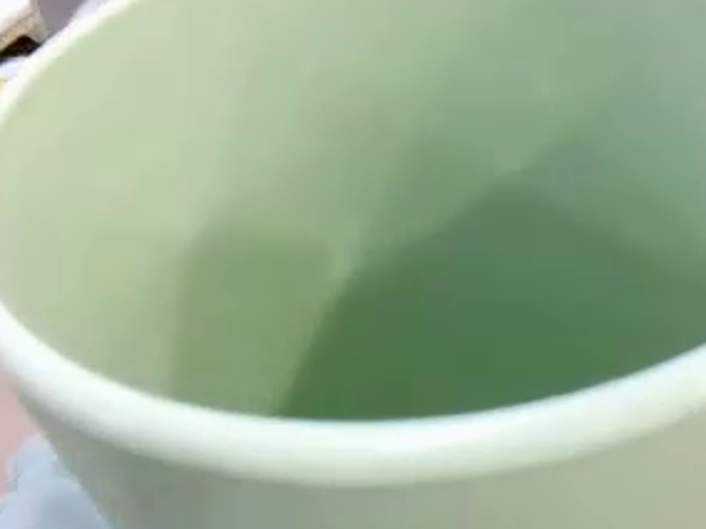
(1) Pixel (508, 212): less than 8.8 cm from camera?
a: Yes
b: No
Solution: b
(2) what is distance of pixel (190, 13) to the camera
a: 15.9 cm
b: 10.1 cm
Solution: b
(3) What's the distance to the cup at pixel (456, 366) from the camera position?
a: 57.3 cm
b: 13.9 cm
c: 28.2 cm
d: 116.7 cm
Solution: b
